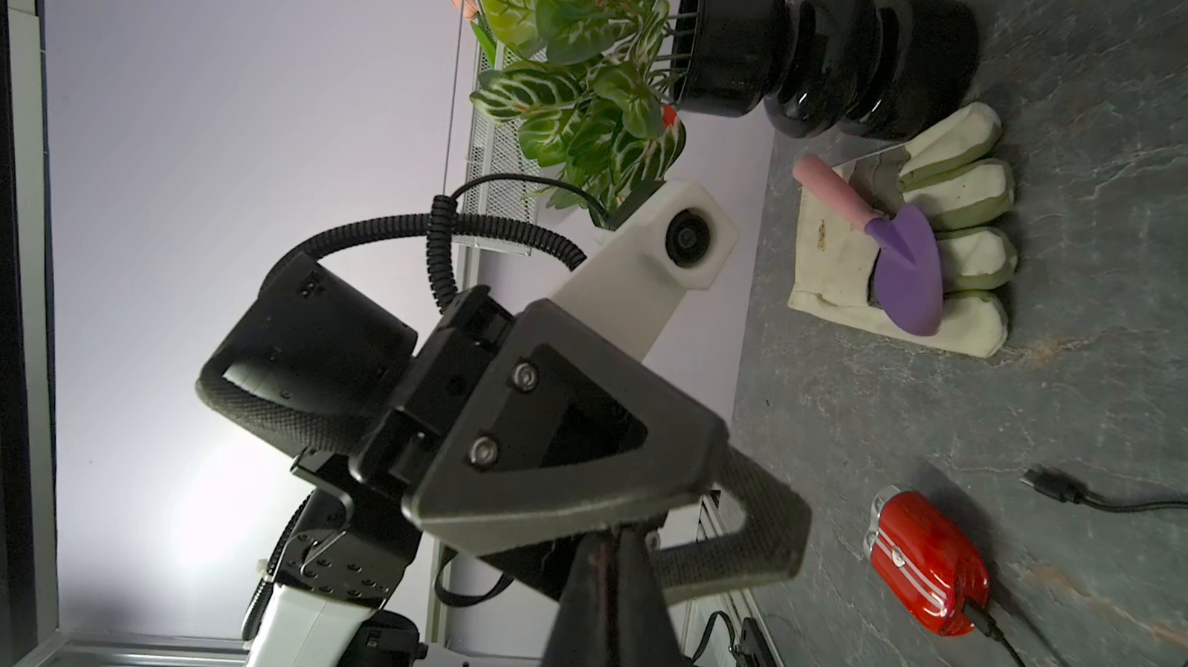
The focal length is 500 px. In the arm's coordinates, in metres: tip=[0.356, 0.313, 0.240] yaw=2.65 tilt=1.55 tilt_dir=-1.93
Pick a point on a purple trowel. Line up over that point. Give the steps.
Purple trowel: pixel (908, 254)
Where the gripper would land: right of the image
Error right in the image ≈ -0.052 m
Error up in the image ≈ 0.243 m
Image right, in the arm's axes = (cos(yaw), sin(yaw)) = (cos(2.65), sin(2.65)) = (-0.882, 0.472)
Image up, in the arm's axes = (-sin(yaw), cos(yaw)) = (-0.472, -0.882)
Move = error right × image right + error up × image up = -0.052 × (-0.882, 0.472) + 0.243 × (-0.472, -0.882) = (-0.069, -0.239) m
Goal = tip + move = (0.356, 0.313) + (-0.069, -0.239) = (0.287, 0.074) m
Distance to move = √((-0.069)² + (-0.239)²) = 0.249 m
Lined up to begin with (within 0.02 m)? 0.249 ≥ 0.02, so no
